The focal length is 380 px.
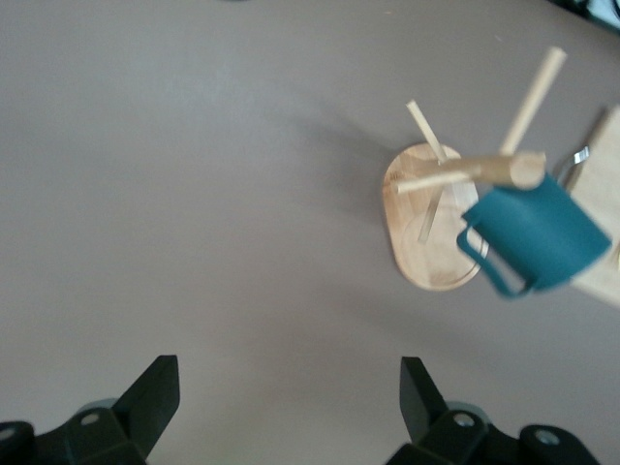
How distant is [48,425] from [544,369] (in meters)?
0.827

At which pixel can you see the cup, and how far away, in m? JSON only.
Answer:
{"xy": [542, 233], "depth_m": 0.304}

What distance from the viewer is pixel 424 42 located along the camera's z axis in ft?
1.681

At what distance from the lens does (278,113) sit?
0.533 metres

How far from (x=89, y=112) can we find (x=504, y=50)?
1.941 ft

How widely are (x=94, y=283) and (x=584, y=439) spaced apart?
83.1 centimetres

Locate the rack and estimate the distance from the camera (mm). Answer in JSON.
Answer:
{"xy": [425, 223], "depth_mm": 547}

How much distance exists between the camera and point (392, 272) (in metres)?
0.571

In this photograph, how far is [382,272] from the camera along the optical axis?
57.2 centimetres

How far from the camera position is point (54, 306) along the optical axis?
59.3cm

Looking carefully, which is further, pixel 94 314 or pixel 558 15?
pixel 94 314

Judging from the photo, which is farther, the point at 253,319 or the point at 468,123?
the point at 253,319

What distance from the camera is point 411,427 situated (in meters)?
0.132

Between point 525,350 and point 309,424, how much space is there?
14.48 inches

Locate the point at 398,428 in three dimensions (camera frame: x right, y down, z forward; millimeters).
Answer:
(142, 318, 618)

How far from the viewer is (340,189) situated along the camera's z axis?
551mm

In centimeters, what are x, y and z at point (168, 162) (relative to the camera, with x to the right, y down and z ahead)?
(-21.3, -10.9, 54.9)

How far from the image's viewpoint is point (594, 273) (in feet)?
1.797

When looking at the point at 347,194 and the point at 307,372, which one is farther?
the point at 307,372
